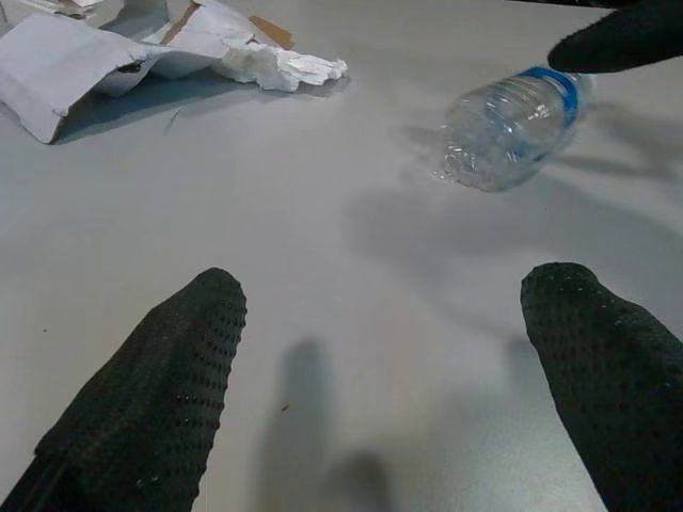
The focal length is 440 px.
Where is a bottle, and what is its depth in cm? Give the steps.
Location: (508, 125)
Opposite edges: (444, 157), (585, 103)
Size in the image = sqrt((585 - 444)**2 + (157 - 103)**2) = 151 px
Real size ~ 8.5 cm
Distance = focal length * real size / size in the image = 440 * 8.5 / 151 = 24.8 cm
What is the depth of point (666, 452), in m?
0.059
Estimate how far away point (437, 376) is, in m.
0.151
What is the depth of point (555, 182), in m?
0.252
